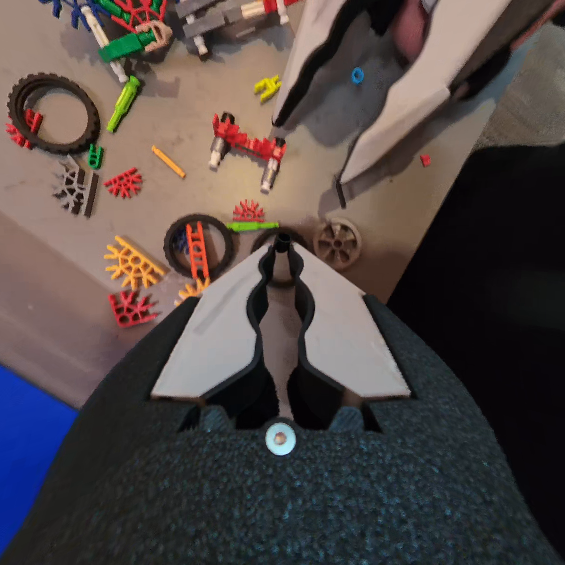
extra camera distance the spot at pixel 482,98 compared to the spot at pixel 284,108 ... 56 millimetres
the spot at pixel 247,342 or the spot at pixel 84,265 farther away ... the spot at pixel 84,265
distance camera to the spot at pixel 411,519 ... 42 millimetres
camera-to-spot at pixel 277,64 distance ... 179 millimetres
